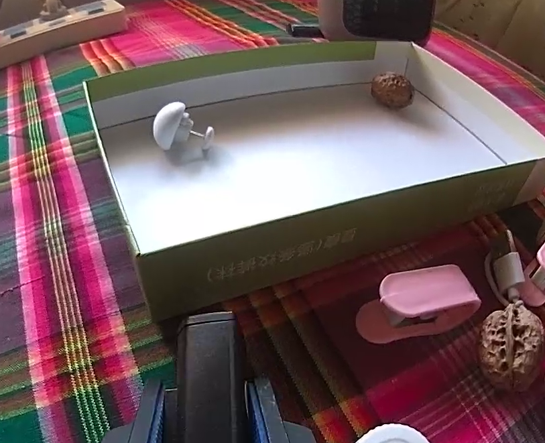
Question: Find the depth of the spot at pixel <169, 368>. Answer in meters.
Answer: 0.131 meters

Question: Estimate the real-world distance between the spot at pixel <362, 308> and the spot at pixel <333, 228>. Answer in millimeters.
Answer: 31 millimeters

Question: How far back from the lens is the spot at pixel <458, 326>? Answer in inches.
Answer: 6.1 inches

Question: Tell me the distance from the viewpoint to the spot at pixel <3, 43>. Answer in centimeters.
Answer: 32.0 centimeters

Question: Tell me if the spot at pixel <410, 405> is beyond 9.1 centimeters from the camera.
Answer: Yes

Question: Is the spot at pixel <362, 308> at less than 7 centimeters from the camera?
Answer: No

